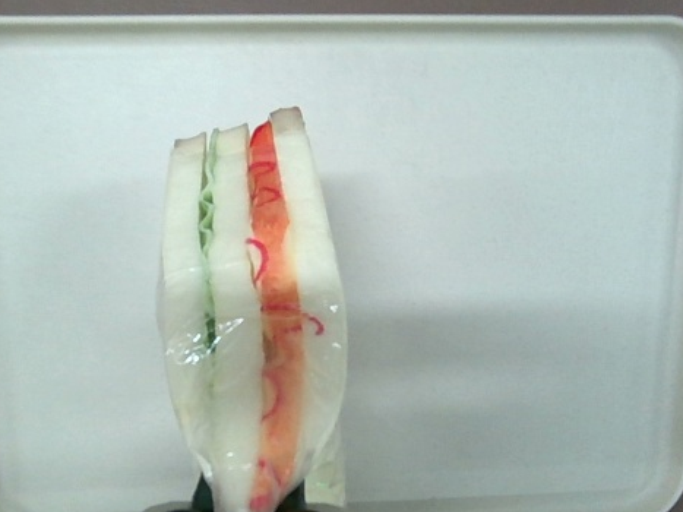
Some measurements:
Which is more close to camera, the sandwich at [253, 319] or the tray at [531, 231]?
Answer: the sandwich
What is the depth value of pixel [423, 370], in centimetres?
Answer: about 29.9 cm
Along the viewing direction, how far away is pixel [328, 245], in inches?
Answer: about 6.2 in
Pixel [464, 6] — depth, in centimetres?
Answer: about 28.7 cm
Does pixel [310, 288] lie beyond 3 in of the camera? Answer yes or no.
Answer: yes
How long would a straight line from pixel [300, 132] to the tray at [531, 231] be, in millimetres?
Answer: about 163 mm
